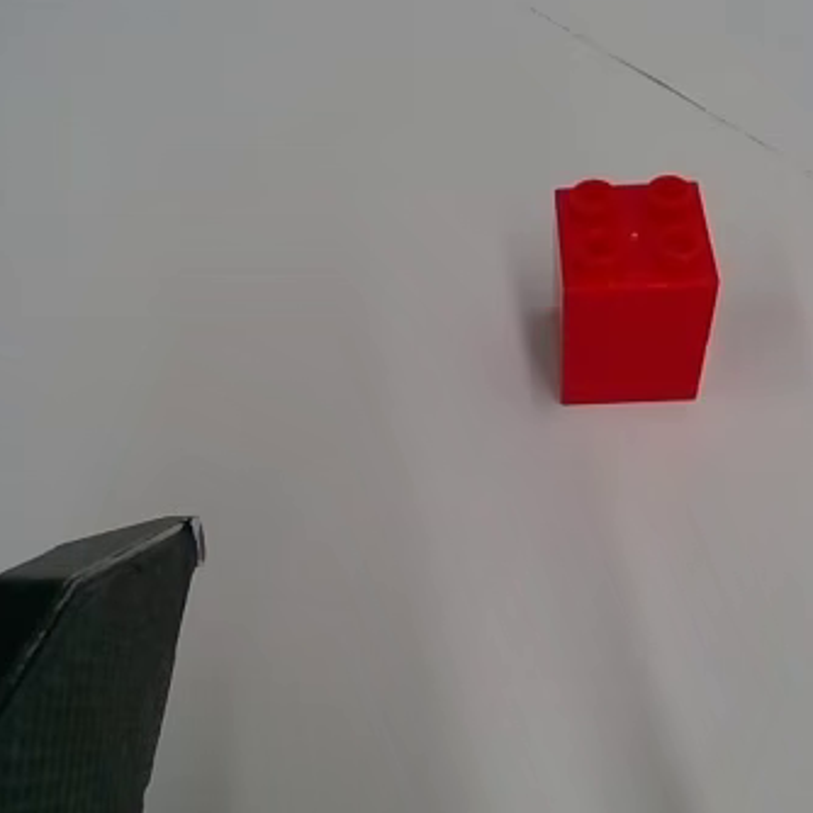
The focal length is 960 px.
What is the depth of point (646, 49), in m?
0.295
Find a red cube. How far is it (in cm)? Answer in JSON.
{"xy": [634, 249], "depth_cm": 19.5}
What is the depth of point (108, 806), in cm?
7.7
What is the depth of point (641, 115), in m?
0.276
